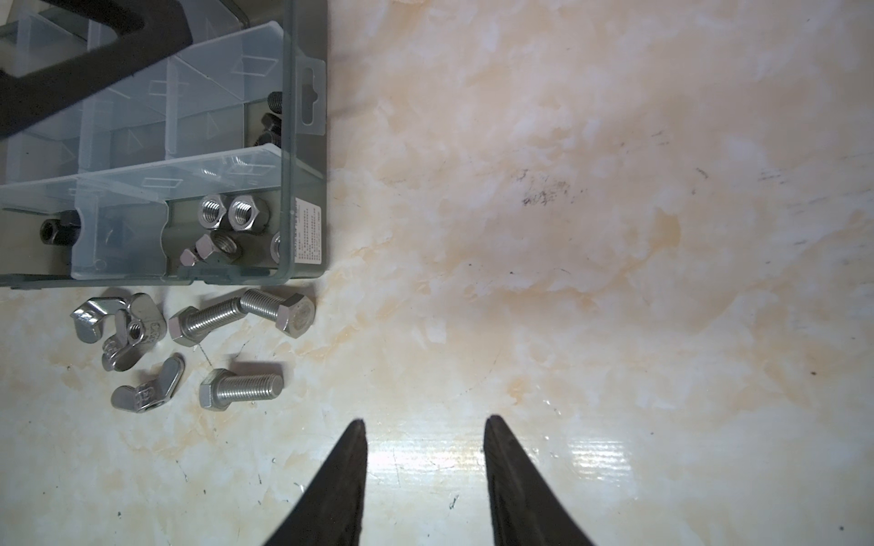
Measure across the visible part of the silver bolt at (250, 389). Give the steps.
True size ≈ 5.3 cm
Edges: (200, 389), (282, 389)
Apparent size = 282 - 200 = 82 px
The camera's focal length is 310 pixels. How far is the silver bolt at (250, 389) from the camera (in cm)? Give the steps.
Distance = focal length * true size / apparent size = 310 * 5.3 / 82 = 20.0 cm
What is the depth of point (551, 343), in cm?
17.6
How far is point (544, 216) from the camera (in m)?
0.182
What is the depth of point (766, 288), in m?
0.154
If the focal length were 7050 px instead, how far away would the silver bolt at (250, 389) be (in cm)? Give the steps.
Distance = focal length * true size / apparent size = 7050 * 5.3 / 82 = 455.7 cm
